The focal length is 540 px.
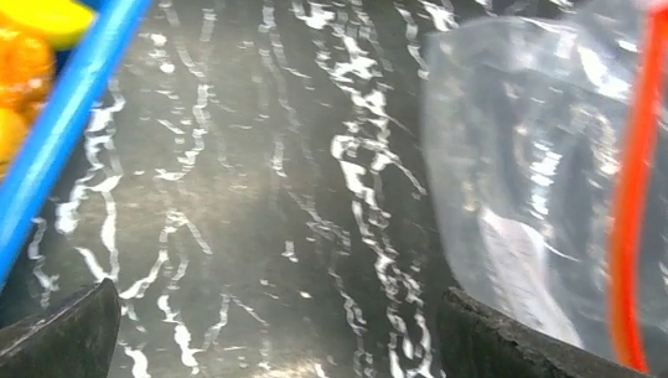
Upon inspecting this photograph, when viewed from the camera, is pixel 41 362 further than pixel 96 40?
No

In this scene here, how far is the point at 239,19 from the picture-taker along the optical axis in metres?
0.423

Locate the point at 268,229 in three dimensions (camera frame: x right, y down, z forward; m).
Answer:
(-0.050, 0.031, 0.398)

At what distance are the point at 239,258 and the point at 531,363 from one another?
12.14 inches

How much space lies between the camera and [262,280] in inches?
15.27

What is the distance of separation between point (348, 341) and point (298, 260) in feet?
0.244

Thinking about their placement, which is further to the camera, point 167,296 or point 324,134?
point 324,134

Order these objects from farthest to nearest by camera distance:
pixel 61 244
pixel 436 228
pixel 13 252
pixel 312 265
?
pixel 436 228
pixel 312 265
pixel 61 244
pixel 13 252

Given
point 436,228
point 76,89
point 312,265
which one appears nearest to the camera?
point 76,89

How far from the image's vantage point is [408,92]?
482 mm

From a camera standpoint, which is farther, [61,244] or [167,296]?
[167,296]

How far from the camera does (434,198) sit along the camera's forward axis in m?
0.472

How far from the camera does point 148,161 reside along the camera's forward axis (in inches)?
14.47

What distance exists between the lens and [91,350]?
0.122 m

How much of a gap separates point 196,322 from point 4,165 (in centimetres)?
16.0

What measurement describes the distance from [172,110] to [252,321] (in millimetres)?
163

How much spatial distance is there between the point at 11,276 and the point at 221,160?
161 millimetres

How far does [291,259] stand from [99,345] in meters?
0.276

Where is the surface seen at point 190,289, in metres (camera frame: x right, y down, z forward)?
(-0.101, 0.070, 0.363)

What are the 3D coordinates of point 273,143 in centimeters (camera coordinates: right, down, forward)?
(-4.8, -3.5, 41.4)

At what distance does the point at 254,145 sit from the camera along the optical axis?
407 mm

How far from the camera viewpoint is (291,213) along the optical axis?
409 millimetres

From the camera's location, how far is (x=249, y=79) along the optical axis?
41.6cm
